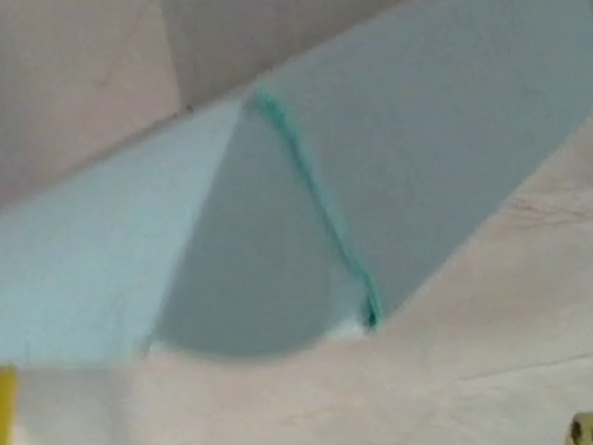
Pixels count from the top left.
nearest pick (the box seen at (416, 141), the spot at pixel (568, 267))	box seen at (416, 141)
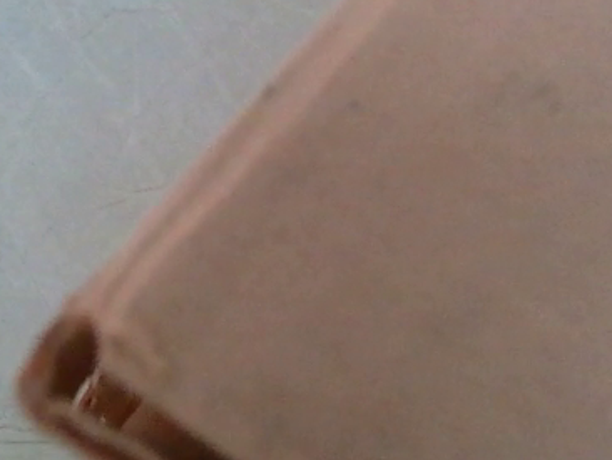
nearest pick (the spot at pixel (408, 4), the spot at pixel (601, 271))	spot at pixel (601, 271)
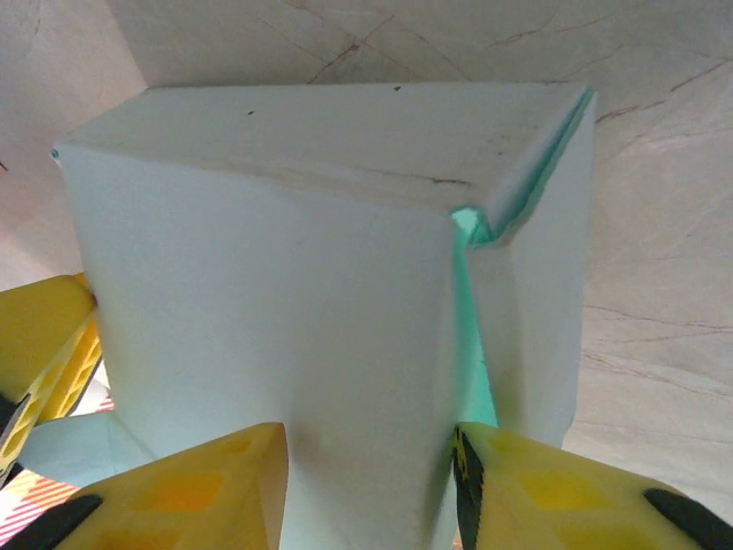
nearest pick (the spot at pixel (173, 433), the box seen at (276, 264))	box seen at (276, 264)
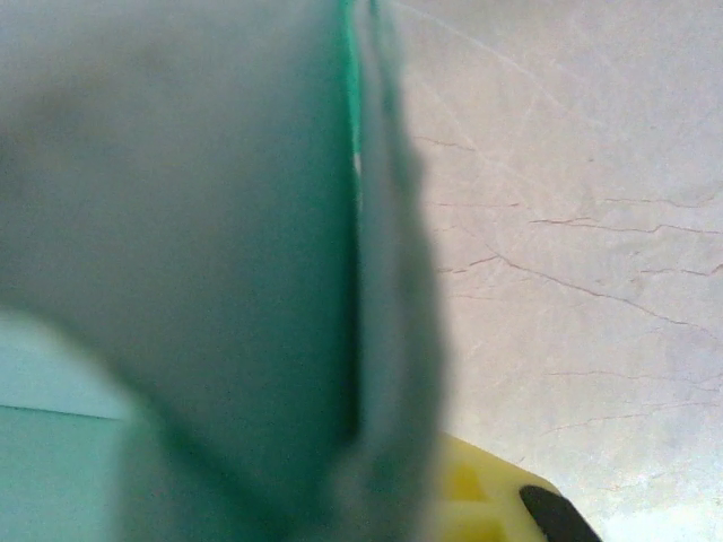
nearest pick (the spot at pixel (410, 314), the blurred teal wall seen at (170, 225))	blurred teal wall seen at (170, 225)
